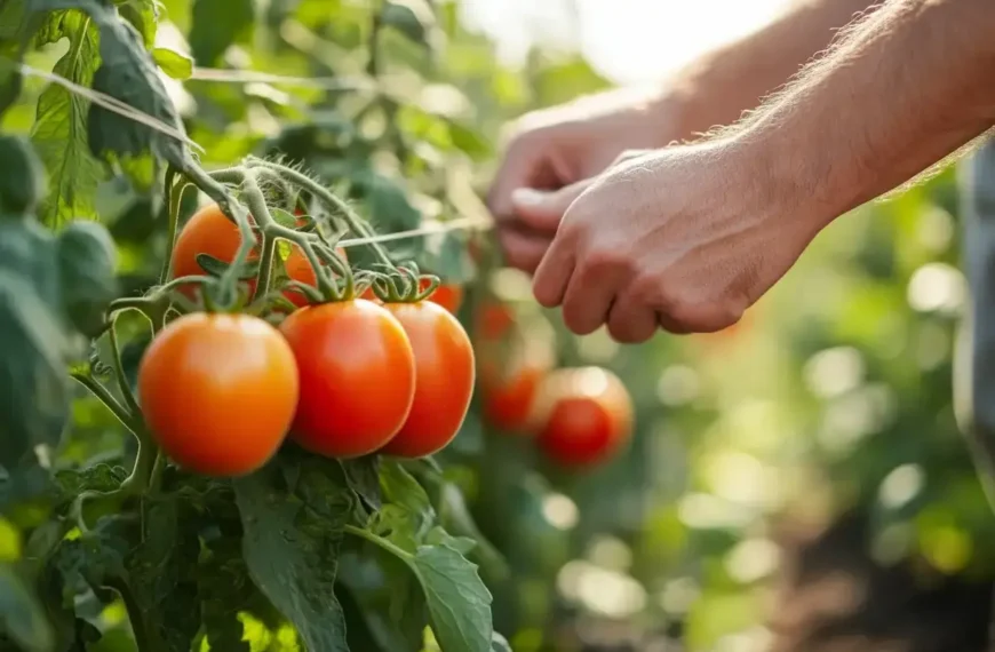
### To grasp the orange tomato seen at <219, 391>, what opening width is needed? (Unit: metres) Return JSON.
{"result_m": 0.065}

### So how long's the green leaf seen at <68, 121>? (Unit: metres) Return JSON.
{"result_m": 0.093}

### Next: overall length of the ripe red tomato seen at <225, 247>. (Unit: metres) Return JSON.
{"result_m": 0.074}

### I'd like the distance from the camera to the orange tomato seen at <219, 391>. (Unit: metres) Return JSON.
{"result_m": 0.723}

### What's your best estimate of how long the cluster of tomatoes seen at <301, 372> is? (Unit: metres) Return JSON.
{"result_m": 0.136}

